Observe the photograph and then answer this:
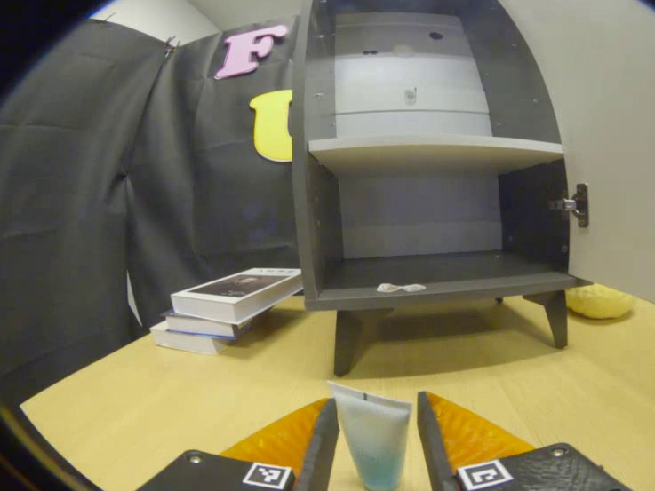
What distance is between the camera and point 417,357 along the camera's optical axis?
1.356 ft

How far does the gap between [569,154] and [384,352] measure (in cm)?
46.4

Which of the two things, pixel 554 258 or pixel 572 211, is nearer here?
pixel 572 211

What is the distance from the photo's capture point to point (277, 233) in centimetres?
91.7

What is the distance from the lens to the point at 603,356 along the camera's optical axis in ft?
0.850

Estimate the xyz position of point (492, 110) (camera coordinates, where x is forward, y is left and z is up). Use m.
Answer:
(0.514, -0.369, 0.374)

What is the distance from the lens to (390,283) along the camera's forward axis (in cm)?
38.3

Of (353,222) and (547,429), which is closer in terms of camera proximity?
(547,429)

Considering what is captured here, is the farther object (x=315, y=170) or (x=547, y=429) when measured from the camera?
(x=315, y=170)

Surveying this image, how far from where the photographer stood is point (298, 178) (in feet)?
1.112

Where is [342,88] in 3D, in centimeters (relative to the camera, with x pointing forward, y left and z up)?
(60.5, -2.0, 44.3)

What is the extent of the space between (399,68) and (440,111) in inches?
6.86

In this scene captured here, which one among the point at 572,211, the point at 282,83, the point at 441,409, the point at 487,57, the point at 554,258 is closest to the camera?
the point at 441,409

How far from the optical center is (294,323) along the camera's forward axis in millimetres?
649

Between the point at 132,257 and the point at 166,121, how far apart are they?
0.617 meters

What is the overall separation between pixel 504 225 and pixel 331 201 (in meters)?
0.386

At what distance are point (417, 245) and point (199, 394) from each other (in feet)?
1.760

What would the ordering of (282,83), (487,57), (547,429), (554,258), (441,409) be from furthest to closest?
1. (282,83)
2. (487,57)
3. (554,258)
4. (547,429)
5. (441,409)

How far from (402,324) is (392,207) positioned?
0.283 m

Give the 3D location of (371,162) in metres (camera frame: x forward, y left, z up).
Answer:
(0.415, -0.065, 0.145)

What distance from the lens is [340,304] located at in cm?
34.5

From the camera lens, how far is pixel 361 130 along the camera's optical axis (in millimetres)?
608

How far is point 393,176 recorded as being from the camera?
564 mm
